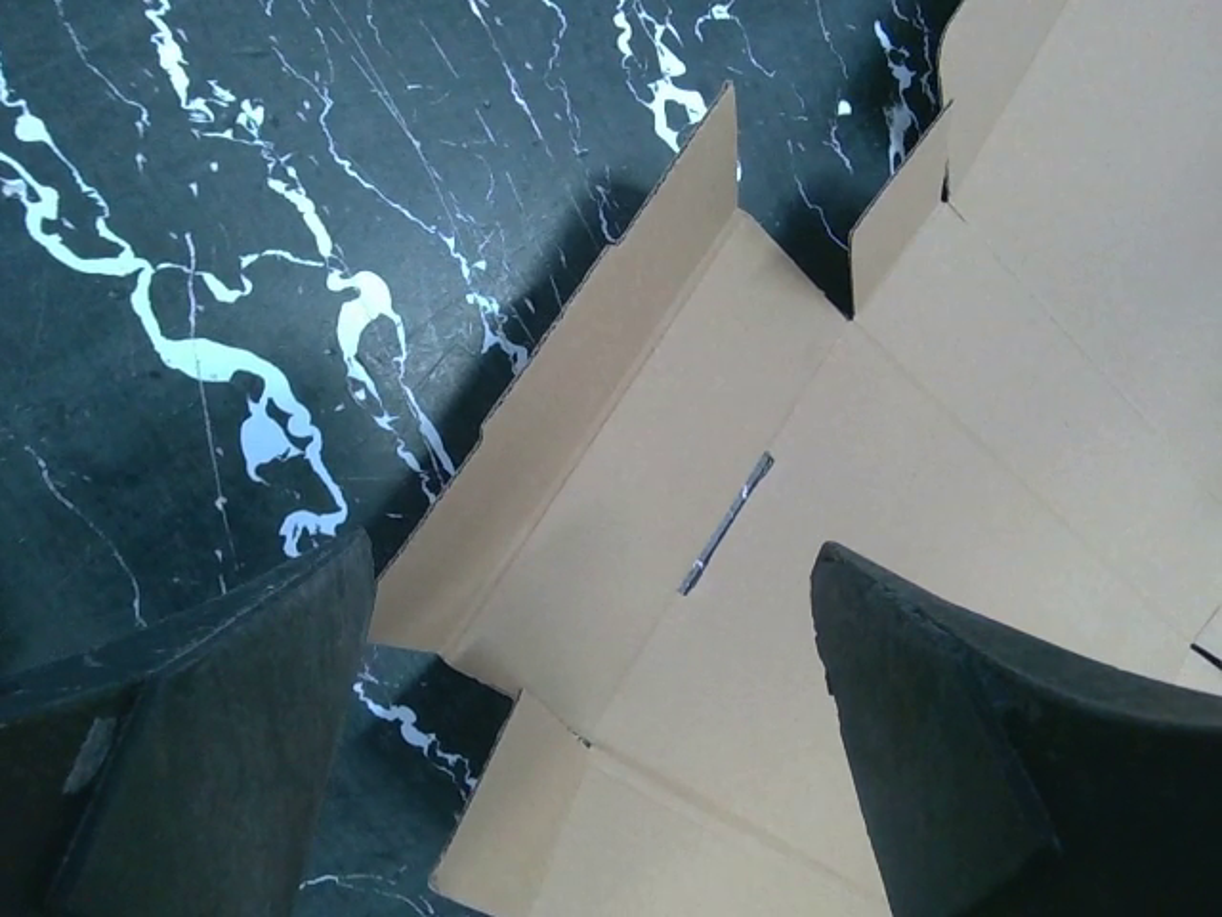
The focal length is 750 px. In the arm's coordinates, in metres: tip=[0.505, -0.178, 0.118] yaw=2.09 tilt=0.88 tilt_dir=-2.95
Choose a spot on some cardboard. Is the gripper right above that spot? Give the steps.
Cardboard: at (1003, 434)
Where the gripper would land: (501, 516)
Error right in the picture ≈ 0.221 m
Error up in the picture ≈ 0.024 m
Picture right, in the arm's axes = (cos(yaw), sin(yaw)) = (cos(2.09), sin(2.09)) = (-0.496, 0.868)
Picture up, in the arm's axes = (-sin(yaw), cos(yaw)) = (-0.868, -0.496)
Move = error right × picture right + error up × picture up = 0.221 × (-0.496, 0.868) + 0.024 × (-0.868, -0.496) = (-0.130, 0.180) m
Target = tip + move = (0.505, -0.178) + (-0.130, 0.180) = (0.375, 0.002) m
Length of the move = √((-0.130)² + 0.180²) = 0.222 m
Lined up (within 0.02 m)? 0.222 ≥ 0.02, so no
